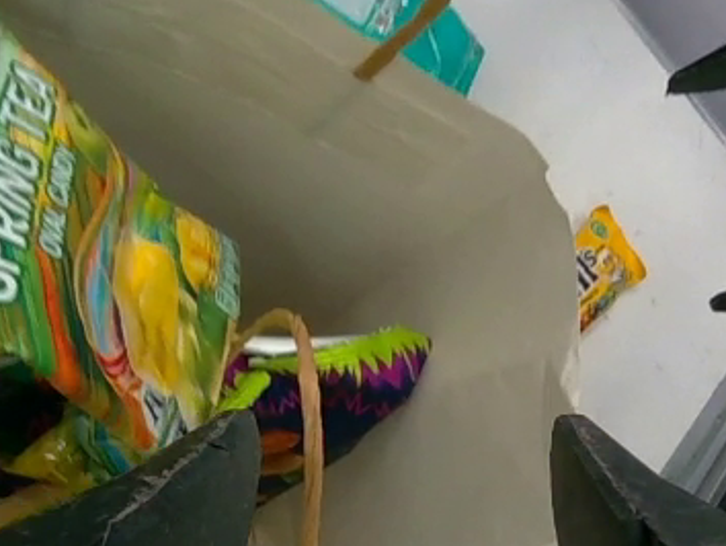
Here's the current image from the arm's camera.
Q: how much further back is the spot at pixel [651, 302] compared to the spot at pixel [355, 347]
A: About 328 millimeters.
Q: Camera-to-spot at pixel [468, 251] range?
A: Roughly 273 millimeters from the viewpoint.
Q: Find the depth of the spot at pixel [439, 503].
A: Close to 248 millimeters.
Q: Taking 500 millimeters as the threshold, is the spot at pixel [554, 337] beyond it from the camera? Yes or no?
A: no
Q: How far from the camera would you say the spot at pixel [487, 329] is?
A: Its depth is about 259 millimeters.
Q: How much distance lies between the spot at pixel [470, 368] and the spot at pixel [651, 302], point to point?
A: Close to 384 millimeters.
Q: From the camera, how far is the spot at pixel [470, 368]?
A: The depth is 261 millimeters.
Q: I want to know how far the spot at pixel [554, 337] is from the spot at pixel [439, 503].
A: Somewhere around 65 millimeters.
